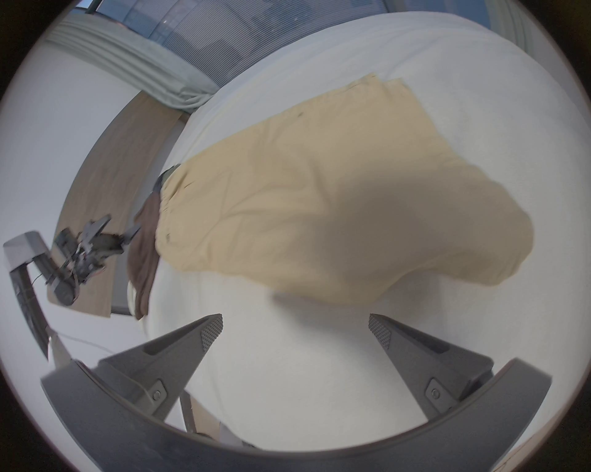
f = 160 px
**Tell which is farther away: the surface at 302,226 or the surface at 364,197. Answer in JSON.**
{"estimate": "surface at 302,226"}

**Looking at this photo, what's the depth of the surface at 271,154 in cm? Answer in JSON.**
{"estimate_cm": 18.9}

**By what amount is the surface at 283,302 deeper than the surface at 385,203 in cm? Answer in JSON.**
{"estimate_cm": 2.5}

